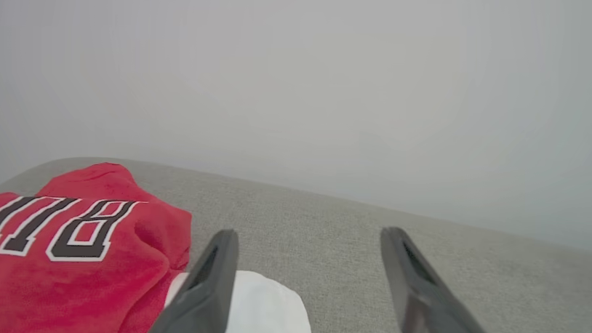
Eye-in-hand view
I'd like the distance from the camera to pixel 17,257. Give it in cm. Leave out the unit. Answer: 18.2
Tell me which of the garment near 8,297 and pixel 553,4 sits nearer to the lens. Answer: garment near 8,297
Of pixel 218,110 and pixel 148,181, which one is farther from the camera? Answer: pixel 218,110
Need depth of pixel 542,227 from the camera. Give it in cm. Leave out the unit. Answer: 63.3
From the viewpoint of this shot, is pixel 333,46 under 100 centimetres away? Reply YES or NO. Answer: YES.
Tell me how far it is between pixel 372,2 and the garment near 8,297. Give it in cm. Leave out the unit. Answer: 48.3
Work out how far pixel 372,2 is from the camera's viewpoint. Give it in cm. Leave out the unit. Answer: 48.2
